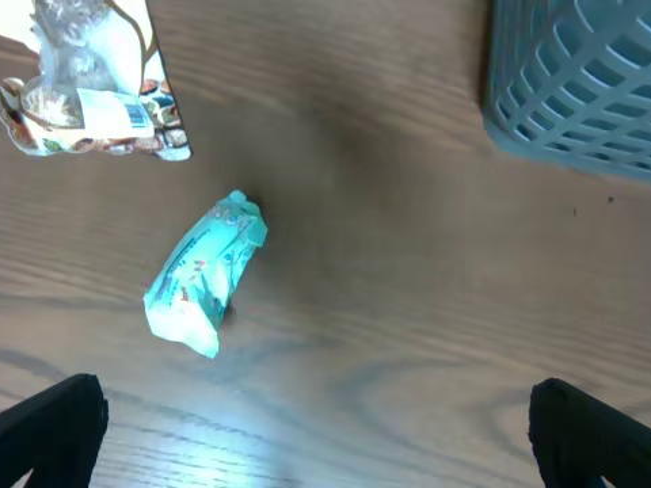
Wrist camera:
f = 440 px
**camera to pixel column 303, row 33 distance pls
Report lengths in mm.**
399 millimetres

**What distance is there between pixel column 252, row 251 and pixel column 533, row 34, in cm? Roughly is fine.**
24 centimetres

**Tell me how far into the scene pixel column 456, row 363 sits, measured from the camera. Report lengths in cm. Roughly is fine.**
35 centimetres

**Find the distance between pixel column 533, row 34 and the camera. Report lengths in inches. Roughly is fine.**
11 inches

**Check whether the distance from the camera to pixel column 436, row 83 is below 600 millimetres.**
yes

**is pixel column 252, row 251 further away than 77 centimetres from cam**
no

